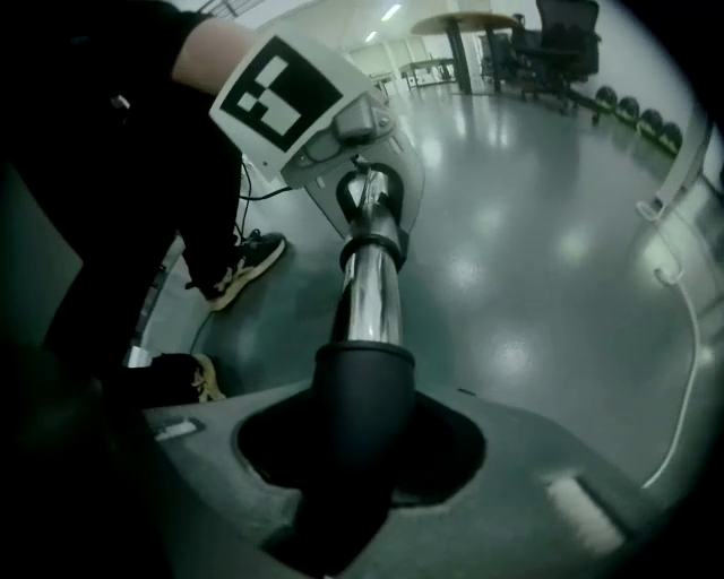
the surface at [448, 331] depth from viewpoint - 9.4 inches
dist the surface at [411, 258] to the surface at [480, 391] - 10.0 inches
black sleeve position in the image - [362, 391]
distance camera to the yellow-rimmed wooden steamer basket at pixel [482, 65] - yellow-rimmed wooden steamer basket not found
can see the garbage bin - no
